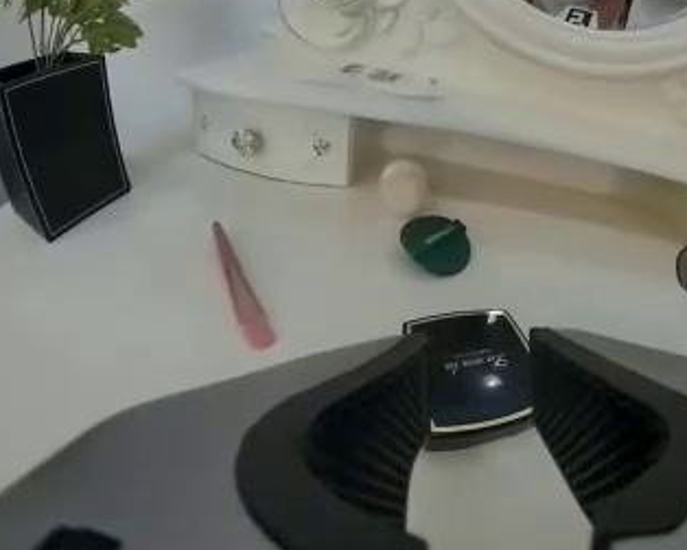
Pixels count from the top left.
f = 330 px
Not the pixel distance, the real one: how far is the spot at pixel 482,220 from the spot at pixel 613,66? No need to be exact. It comes to 217mm.
I want to know how far the spot at pixel 217,29 is from the camera. No need to be exact. The spot at pixel 217,29 sits about 369mm away.
Guess how far the spot at pixel 594,470 is from the lens. No need to be exact. I'd say 64mm.
How much distance separates the camera from the spot at pixel 482,220? No need to be exact. 273mm from the camera.
For my depth test, please say which of the spot at pixel 572,430 and the spot at pixel 217,314 is the farther object. the spot at pixel 217,314
How far off is the spot at pixel 348,235 from whoever took this picture? No need to be exact. Depth: 259mm.
How far apart are the spot at pixel 348,235 and the spot at pixel 594,470 in real space, point to point? No need to be exact. Estimated: 218mm.
Estimate how far the spot at pixel 217,29 lies from the spot at pixel 572,430 in the physical scene. No need to be exact. Close to 513mm.
